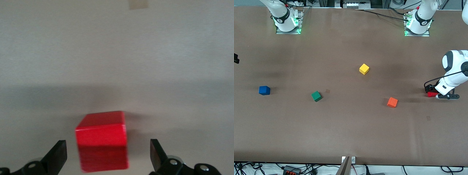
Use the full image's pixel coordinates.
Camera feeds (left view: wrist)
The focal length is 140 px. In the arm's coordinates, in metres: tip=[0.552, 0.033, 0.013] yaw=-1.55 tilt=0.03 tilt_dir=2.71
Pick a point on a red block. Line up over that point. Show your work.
Red block: at (102, 140)
Going straight down, the gripper lands at: (109, 142)
Error right in the image ≈ -0.005 m
Error up in the image ≈ 0.012 m
Image right, in the arm's axes = (cos(yaw), sin(yaw)) = (cos(-1.55), sin(-1.55)) = (0.021, -1.000)
Image up, in the arm's axes = (-sin(yaw), cos(yaw)) = (1.000, 0.021)
Move = error right × image right + error up × image up = -0.005 × (0.021, -1.000) + 0.012 × (1.000, 0.021) = (0.012, 0.005) m
Goal = tip + move = (0.552, 0.033) + (0.012, 0.005) = (0.564, 0.038) m
Distance to move = √(0.012² + 0.005²) = 0.013 m
Lined up before moving (within 0.02 m)? 0.013 < 0.02, so yes
